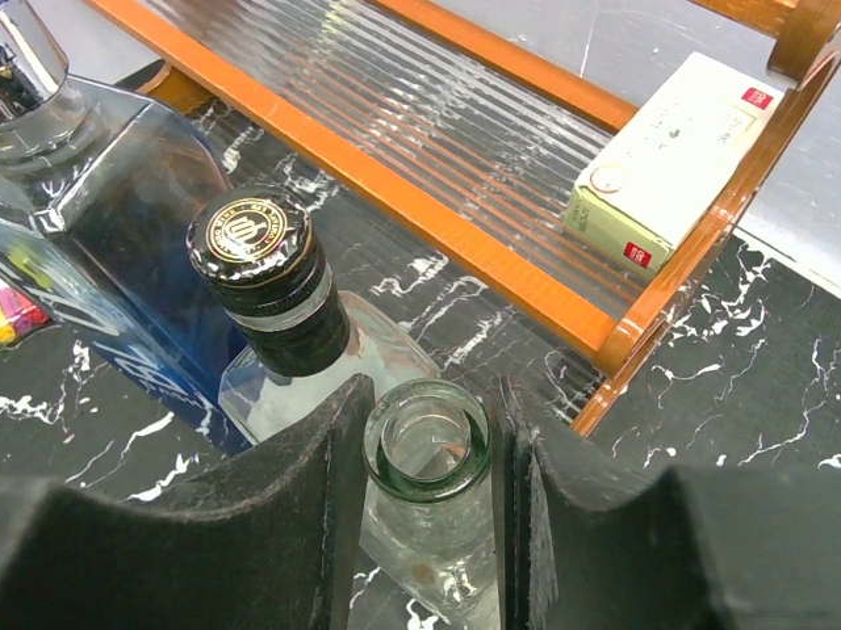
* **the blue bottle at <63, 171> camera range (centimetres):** 14.1
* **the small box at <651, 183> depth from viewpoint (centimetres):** 25.1
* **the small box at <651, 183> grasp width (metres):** 0.054
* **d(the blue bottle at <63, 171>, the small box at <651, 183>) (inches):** 8.5
